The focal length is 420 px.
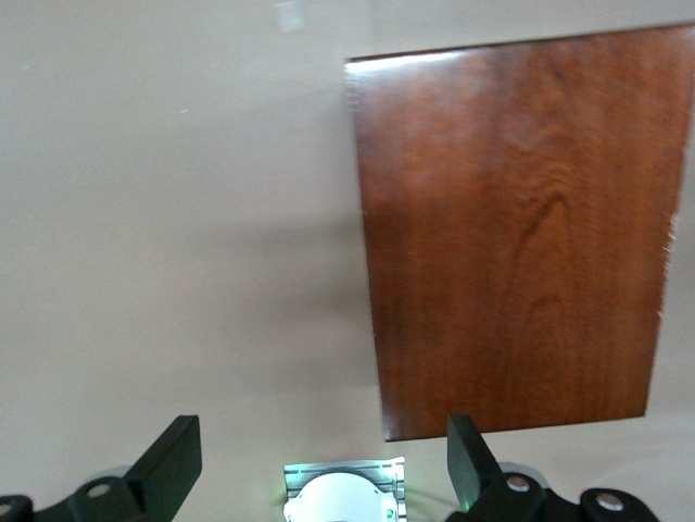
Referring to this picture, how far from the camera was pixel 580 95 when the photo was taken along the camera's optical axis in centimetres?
30.9

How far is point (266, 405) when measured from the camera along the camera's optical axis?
2.101 ft

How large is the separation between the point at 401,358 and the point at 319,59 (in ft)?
1.148

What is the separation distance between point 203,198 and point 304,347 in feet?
0.813

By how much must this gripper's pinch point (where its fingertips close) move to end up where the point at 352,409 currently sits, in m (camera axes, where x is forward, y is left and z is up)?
(0.481, -0.013, -0.158)

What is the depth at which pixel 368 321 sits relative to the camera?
59.6 cm

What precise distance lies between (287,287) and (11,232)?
1.206ft

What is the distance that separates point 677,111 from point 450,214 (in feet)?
0.603

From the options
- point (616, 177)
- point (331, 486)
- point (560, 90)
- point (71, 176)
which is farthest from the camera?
point (331, 486)

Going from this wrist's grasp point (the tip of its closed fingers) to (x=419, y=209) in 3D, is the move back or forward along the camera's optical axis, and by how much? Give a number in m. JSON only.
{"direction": "forward", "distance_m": 0.170}

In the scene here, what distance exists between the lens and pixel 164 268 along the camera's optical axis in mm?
567

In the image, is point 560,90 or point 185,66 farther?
point 185,66

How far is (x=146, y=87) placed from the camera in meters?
0.493

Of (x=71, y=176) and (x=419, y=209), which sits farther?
(x=71, y=176)

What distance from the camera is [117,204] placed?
53.8 centimetres

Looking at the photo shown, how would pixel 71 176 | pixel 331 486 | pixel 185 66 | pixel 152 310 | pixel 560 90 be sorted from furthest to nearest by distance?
pixel 331 486, pixel 152 310, pixel 71 176, pixel 185 66, pixel 560 90

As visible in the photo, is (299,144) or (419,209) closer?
(419,209)

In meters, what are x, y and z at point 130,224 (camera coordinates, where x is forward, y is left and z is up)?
(0.547, 0.288, 0.054)

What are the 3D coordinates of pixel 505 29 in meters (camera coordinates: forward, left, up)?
(0.482, -0.178, 0.272)

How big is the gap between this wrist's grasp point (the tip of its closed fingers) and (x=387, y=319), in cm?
20.6

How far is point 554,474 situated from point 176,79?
0.810 metres

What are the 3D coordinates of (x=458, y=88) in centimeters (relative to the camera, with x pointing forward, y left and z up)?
(30.7, -7.9, 12.9)

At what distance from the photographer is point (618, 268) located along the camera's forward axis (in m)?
0.354

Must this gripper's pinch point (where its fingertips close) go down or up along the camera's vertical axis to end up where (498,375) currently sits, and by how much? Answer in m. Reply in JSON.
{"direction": "down", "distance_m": 0.039}

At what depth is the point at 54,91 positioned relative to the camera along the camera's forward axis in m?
0.494

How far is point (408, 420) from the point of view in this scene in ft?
1.315

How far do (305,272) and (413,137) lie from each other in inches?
11.66
